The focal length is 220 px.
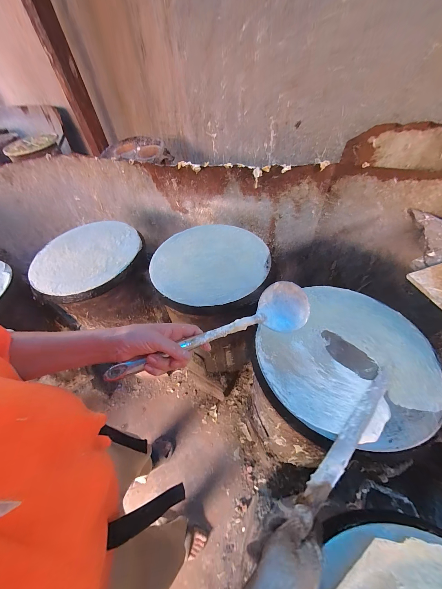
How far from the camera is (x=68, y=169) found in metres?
1.060

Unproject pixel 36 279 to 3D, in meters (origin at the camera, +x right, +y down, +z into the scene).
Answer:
(-0.605, -0.048, 0.721)

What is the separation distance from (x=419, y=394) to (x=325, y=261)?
0.685 m

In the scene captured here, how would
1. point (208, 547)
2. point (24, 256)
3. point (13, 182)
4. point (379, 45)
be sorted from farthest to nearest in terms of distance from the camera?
point (24, 256) > point (13, 182) > point (208, 547) > point (379, 45)

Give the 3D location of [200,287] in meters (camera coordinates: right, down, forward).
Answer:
(-0.056, -0.019, 0.610)

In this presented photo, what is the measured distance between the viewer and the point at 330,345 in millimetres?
490

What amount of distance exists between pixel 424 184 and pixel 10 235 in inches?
71.96

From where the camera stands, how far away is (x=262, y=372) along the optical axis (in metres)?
0.468

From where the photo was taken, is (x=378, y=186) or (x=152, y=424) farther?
(x=152, y=424)

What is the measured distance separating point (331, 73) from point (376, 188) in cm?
41.0

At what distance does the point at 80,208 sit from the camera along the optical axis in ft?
3.990

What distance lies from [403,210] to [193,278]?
0.695m

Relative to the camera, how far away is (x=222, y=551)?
86.9cm

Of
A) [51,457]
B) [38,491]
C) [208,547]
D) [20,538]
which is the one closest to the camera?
[20,538]

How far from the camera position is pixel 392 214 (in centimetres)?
72.4

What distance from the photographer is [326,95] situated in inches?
29.43

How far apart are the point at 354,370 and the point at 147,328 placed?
41.5cm

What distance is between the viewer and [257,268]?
0.647 m

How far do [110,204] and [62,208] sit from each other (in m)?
0.291

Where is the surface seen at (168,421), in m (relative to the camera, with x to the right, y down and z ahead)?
(-0.281, 0.684, 1.183)

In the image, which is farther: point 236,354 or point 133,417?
point 133,417

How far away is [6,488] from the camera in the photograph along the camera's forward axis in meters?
0.163

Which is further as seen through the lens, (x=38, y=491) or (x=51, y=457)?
(x=51, y=457)
